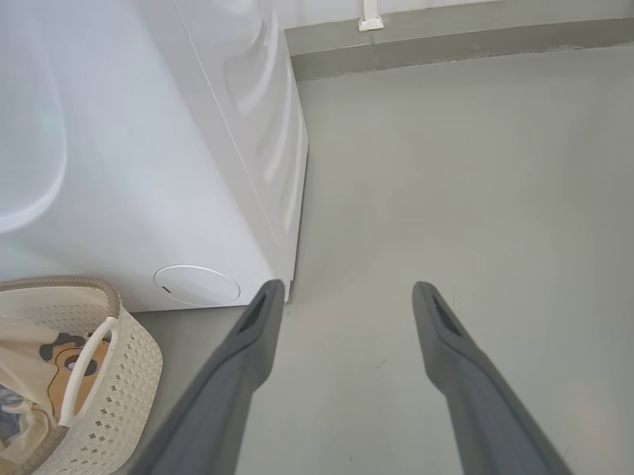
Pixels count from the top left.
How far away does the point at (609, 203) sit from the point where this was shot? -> roughly 45.6 cm
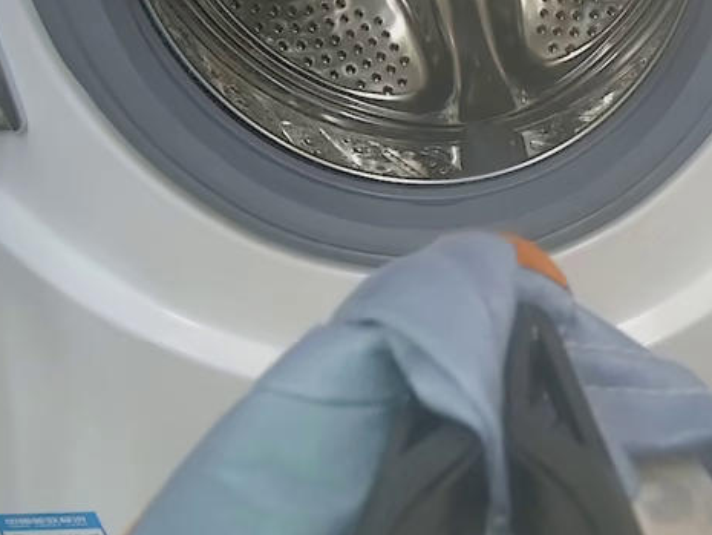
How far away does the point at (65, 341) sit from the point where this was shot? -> roughly 41.8 cm
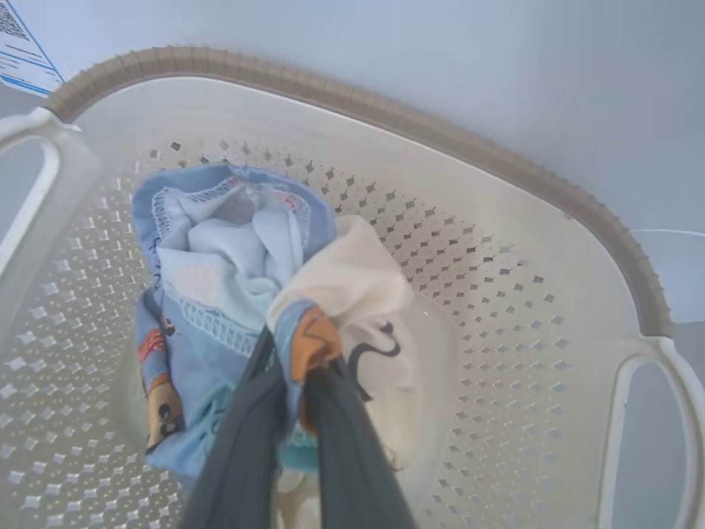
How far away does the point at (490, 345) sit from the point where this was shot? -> roughly 24.8 cm
